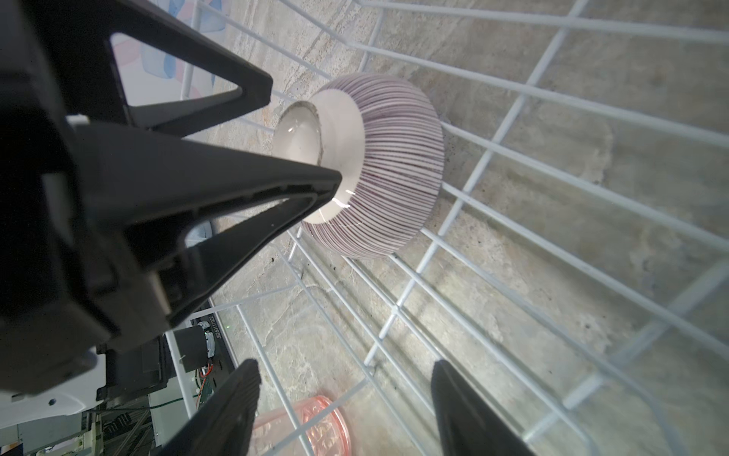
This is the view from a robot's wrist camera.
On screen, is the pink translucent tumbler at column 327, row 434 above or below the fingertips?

In the image, the pink translucent tumbler at column 327, row 434 is below the fingertips.

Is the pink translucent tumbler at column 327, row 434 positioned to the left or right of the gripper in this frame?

Easy: left.

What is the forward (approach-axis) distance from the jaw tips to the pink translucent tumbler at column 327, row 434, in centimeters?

6.8 cm.

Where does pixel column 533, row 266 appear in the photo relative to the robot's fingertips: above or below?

In the photo, pixel column 533, row 266 is above the robot's fingertips.

